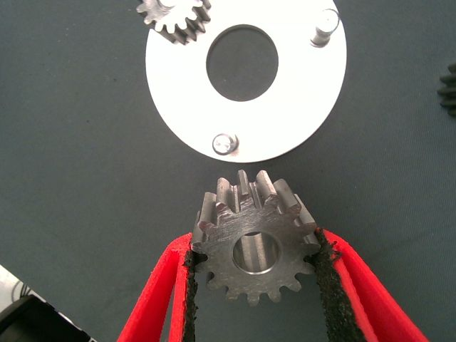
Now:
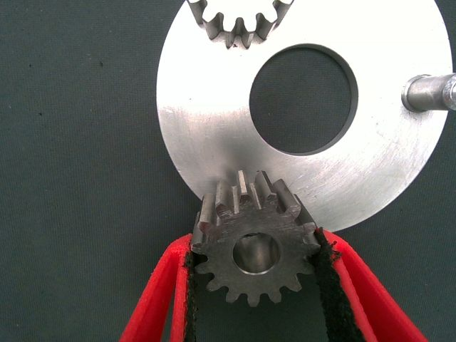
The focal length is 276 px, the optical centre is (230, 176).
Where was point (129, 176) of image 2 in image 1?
[147, 146]
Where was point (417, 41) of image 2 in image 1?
[305, 0]
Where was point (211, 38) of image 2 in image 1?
[172, 42]
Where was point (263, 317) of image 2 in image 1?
hidden
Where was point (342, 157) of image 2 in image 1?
[280, 93]
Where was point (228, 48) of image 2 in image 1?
[184, 45]
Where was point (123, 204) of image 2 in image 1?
[148, 166]
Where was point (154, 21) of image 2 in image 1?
[138, 44]
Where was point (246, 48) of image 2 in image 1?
[195, 41]
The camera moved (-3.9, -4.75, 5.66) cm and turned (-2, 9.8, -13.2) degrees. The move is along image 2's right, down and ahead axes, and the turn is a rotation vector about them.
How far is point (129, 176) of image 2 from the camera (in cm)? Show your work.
Match in image 1: (147, 146)
Lens distortion: small
Corrected for the turn = (147, 146) rotated by (2, -9.8, 13.2) degrees = (103, 109)
Parallax in y = 109 - 176 = -67 px
Pixels from centre = 109 - 176 = -67 px
Depth = (focal length * move down - pixels from centre * move ahead) / parallax = (276 * (-4.75) - (-67) * 5.66) / (-67) = (-1311 - (-379.22)) / (-67) = -931.78 / (-67) = 13.9 cm
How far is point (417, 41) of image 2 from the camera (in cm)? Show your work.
Match in image 1: (305, 0)
Lens distortion: small
Corrected for the turn = (305, 0) rotated by (2, -9.8, 13.2) degrees = (296, 10)
Parallax in x = 296 - 417 = -121 px
Pixels from centre = 296 - 230 = 66 px
Depth = (focal length * move right - pixels from centre * move ahead) / parallax = (276 * (-3.9) - 66 * 5.66) / (-121) = (-1076.4 - 373.56) / (-121) = -1449.96 / (-121) = 12.0 cm
